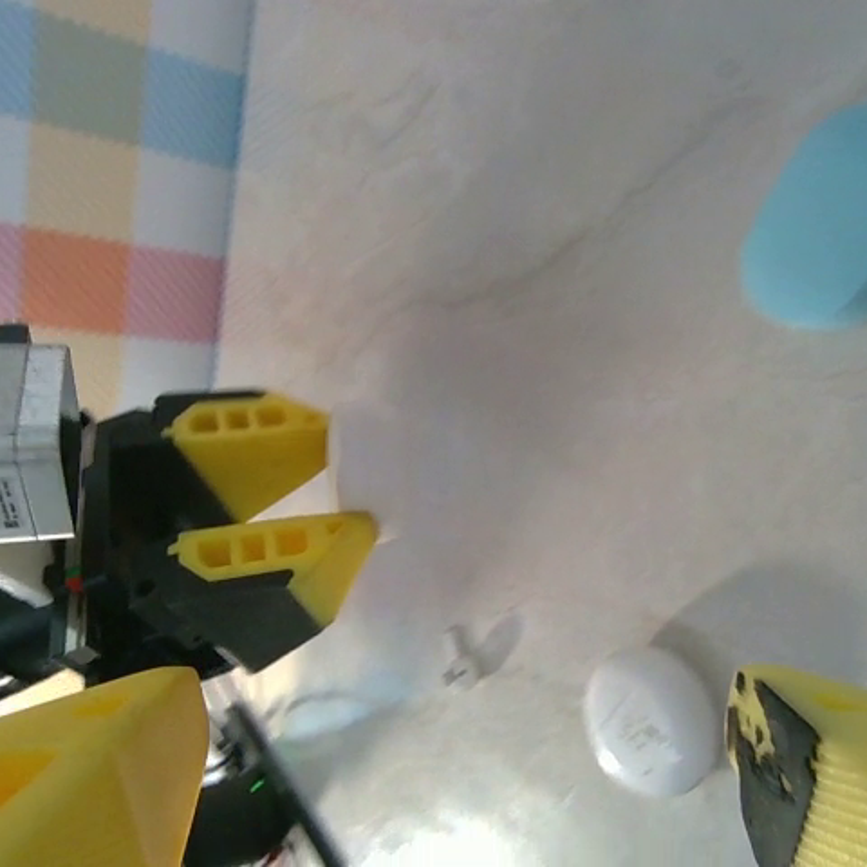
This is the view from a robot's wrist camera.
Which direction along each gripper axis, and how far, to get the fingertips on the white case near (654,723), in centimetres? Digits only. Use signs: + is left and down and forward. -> [-6.4, 11.5, 10.0]
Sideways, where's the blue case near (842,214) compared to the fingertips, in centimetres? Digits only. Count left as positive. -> -9.9
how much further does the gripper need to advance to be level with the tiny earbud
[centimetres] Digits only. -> 20.0
